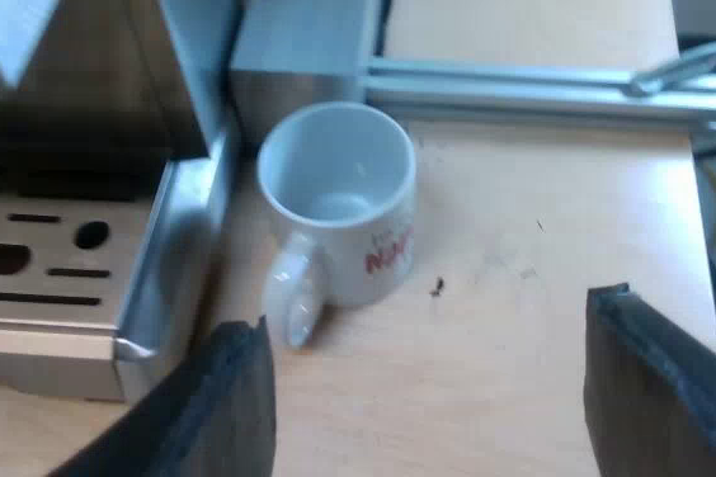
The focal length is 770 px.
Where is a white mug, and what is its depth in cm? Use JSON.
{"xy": [338, 160], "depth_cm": 44.4}
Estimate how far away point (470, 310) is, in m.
0.454
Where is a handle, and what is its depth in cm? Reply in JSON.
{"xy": [296, 280], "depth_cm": 37.7}
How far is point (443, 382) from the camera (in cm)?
42.9
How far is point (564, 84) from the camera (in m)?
0.516
